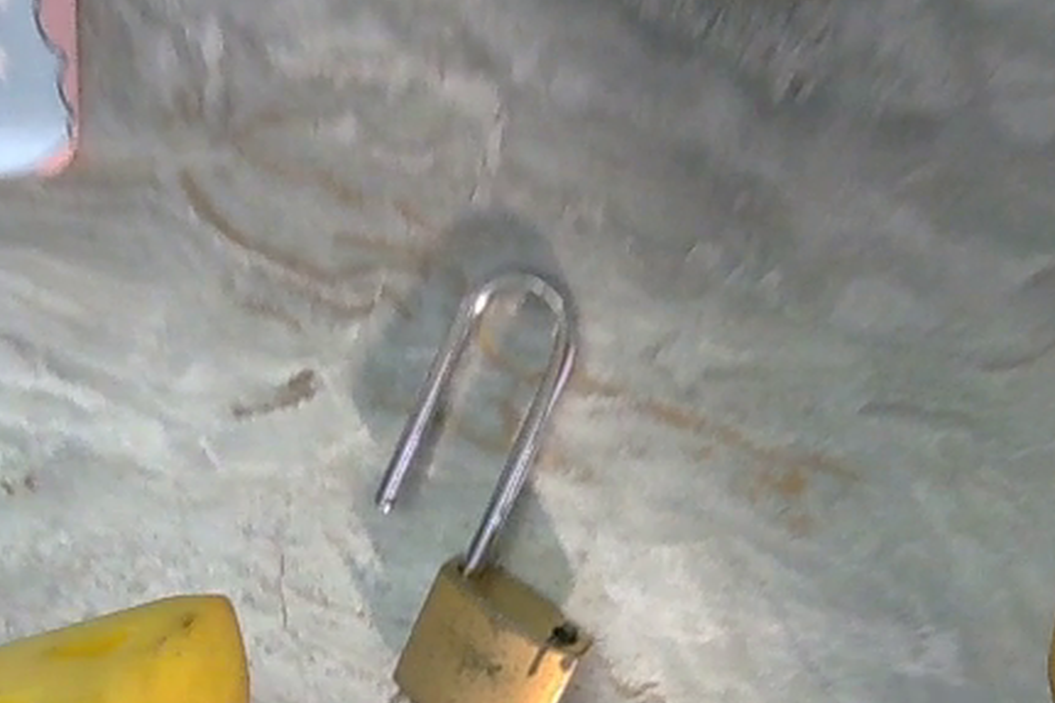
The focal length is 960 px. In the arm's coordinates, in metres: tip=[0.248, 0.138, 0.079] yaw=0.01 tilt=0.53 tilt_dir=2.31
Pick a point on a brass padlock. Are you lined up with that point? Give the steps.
Brass padlock: at (485, 665)
Going straight down, the gripper lands at: (797, 467)
Error right in the image ≈ -0.051 m
Error up in the image ≈ -0.035 m
Image right, in the arm's axes = (cos(yaw), sin(yaw)) = (cos(0.01), sin(0.01)) = (1.000, 0.010)
Image up, in the arm's axes = (-sin(yaw), cos(yaw)) = (-0.010, 1.000)
Move = error right × image right + error up × image up = -0.051 × (1.000, 0.010) + (-0.035) × (-0.010, 1.000) = (-0.051, -0.036) m
Target = tip + move = (0.248, 0.138) + (-0.051, -0.036) = (0.197, 0.102) m
Length of the move = √((-0.051)² + (-0.036)²) = 0.062 m
Lined up (within 0.02 m)? 0.062 ≥ 0.02, so no
